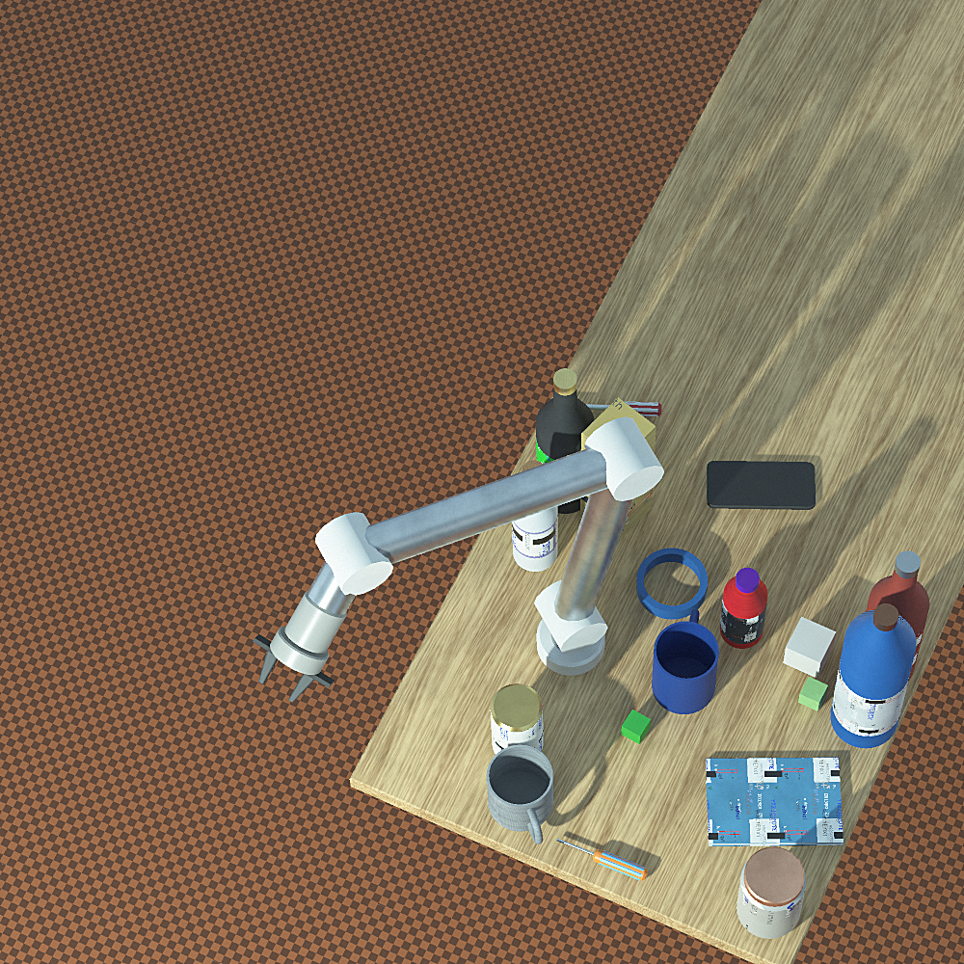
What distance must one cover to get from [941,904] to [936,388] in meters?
1.005

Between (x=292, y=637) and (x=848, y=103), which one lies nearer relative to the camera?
(x=292, y=637)

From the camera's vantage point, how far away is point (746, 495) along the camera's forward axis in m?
4.170

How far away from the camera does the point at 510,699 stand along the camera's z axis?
391.6 centimetres

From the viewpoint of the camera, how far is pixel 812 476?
4181 millimetres

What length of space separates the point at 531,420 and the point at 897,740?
83.1 cm

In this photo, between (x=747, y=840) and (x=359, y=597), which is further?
(x=359, y=597)

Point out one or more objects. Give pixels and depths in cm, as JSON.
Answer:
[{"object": "cube", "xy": [813, 693], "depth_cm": 401.3}, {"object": "can", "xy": [517, 717], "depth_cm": 390.4}]

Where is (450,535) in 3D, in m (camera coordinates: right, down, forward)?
(-0.037, 0.063, 3.680)

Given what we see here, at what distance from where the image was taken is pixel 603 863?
3.928m

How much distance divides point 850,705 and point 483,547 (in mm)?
557

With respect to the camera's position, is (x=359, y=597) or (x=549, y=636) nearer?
(x=549, y=636)

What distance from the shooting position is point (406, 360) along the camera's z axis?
5342 mm

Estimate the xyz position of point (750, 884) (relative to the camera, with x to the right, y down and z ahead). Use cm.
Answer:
(32.7, 49.1, 379.0)

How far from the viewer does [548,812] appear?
3956mm

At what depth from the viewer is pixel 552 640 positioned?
404.2 centimetres

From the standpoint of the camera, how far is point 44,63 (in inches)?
222.35

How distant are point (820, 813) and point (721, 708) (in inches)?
7.61
